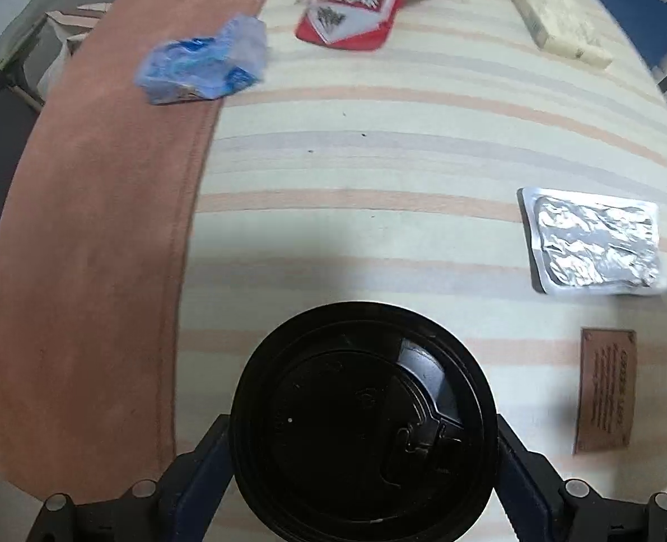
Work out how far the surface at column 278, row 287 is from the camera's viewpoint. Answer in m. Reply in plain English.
0.224 m from the camera.
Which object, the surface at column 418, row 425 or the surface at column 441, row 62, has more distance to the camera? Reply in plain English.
The farther one is the surface at column 441, row 62.
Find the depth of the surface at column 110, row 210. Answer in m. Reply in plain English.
It's 0.257 m away.
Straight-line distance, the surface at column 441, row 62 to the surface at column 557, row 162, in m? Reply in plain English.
I get 0.135 m.
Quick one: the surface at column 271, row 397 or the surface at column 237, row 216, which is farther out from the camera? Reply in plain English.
The surface at column 237, row 216 is farther.
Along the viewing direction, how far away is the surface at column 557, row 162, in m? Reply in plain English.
About 0.228 m from the camera.
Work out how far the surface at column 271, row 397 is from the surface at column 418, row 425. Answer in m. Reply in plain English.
Straight line: 0.048 m.
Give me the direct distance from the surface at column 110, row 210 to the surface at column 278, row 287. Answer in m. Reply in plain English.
Around 0.180 m.
